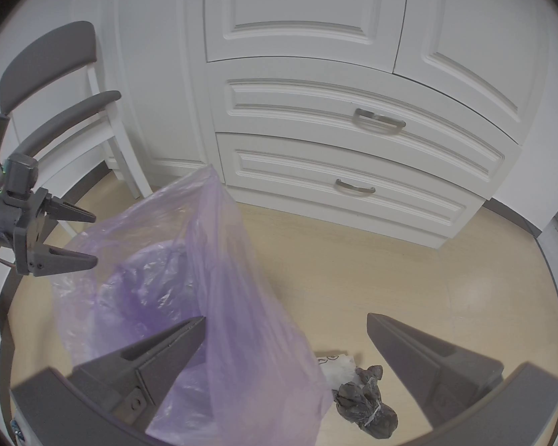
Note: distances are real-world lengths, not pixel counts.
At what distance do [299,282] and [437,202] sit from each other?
1.457 feet

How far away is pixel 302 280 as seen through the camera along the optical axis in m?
0.433

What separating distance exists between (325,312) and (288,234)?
9.97 inches

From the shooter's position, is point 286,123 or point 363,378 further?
point 286,123

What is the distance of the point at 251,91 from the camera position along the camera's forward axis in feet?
1.099

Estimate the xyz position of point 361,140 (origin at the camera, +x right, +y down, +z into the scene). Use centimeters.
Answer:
(18.3, -18.6, 34.3)

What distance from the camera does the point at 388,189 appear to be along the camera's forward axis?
16.00 inches

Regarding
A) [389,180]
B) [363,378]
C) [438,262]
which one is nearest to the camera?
[363,378]

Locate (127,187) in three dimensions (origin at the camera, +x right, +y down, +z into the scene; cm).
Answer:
(-77.8, -18.8, 71.3)

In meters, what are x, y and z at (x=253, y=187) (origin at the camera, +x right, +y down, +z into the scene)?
(-0.080, -0.114, 0.546)

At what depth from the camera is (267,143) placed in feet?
1.394

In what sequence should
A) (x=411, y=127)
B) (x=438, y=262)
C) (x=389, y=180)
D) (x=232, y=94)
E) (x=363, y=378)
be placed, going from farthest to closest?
(x=438, y=262) > (x=389, y=180) > (x=232, y=94) > (x=411, y=127) > (x=363, y=378)

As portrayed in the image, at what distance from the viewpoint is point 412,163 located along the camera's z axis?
332 millimetres

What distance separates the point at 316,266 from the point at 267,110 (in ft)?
1.351

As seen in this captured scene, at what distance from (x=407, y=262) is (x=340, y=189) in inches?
12.79

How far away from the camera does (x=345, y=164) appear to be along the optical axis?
403 mm

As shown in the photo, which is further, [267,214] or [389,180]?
[267,214]

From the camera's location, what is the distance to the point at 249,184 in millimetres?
542

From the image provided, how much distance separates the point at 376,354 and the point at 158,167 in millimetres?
934

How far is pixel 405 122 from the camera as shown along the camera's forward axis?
27.5 cm

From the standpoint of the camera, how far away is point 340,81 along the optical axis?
0.272 metres

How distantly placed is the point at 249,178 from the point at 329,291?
39.9 cm
